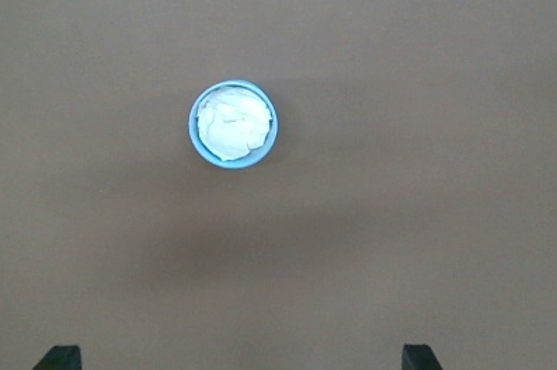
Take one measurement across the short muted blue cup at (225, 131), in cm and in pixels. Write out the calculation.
Actual span ~ 8.2 cm
Edges: (202, 155), (264, 93)
Span in pixels = sqrt((264 - 202)**2 + (155 - 93)**2) = 88 px
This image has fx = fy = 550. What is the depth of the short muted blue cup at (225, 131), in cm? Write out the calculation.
Depth = focal length * actual span / span in pixels = 550 * 8.2 / 88 = 51.2 cm
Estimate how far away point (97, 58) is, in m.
0.568
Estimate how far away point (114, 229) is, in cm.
61.3
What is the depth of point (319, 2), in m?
0.563
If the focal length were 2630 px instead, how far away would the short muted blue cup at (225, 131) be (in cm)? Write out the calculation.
Depth = focal length * actual span / span in pixels = 2630 * 8.2 / 88 = 245.1 cm
